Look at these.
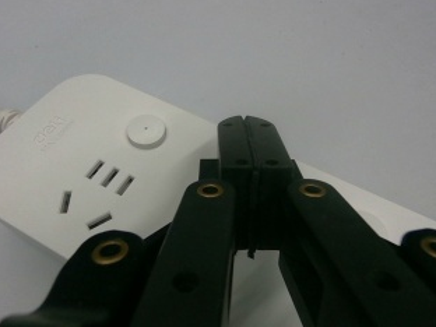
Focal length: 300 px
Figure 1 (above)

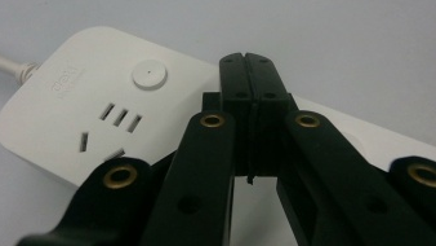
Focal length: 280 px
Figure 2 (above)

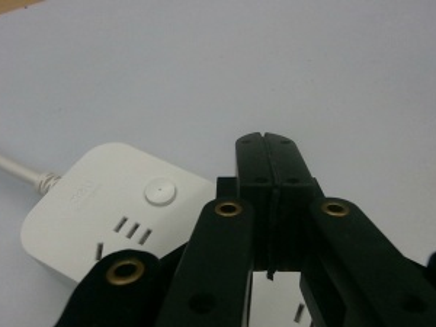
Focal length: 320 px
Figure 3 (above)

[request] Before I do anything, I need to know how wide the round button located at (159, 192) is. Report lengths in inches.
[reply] 0.6
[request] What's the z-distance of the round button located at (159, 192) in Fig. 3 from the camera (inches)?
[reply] 5.8
